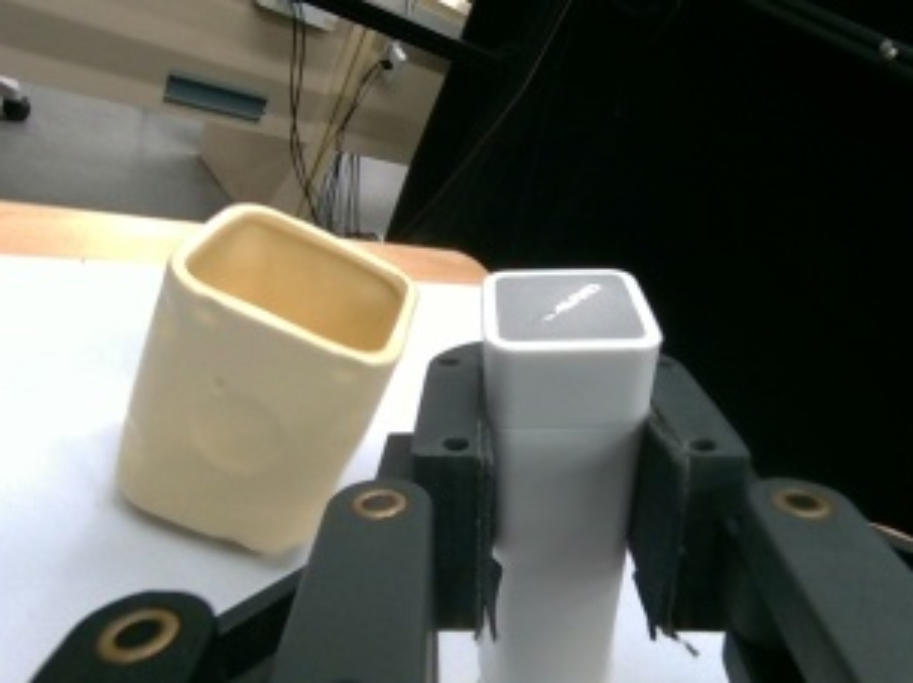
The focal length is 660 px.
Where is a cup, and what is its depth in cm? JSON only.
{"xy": [258, 400], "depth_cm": 22.1}
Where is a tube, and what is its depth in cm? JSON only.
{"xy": [557, 500], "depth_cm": 9.2}
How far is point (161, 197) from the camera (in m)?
1.738
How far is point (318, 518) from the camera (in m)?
0.265
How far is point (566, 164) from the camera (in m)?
1.541
